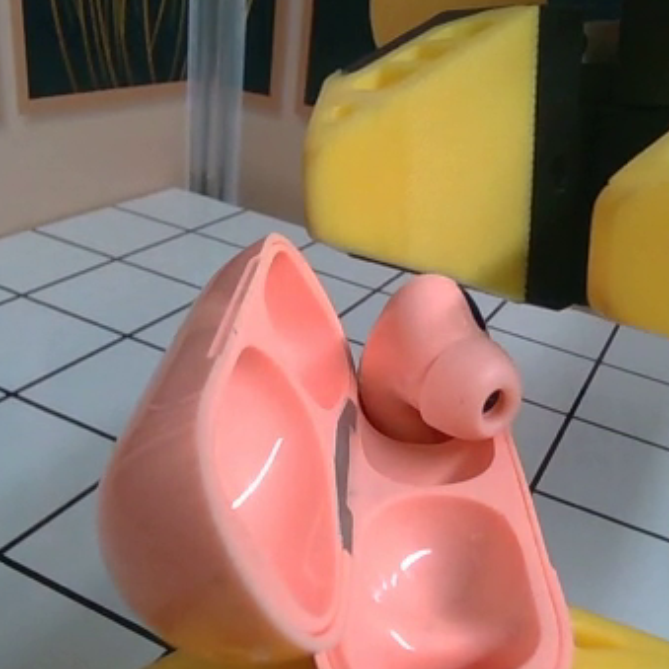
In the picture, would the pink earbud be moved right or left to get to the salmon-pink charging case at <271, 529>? left
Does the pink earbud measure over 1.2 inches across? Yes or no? no
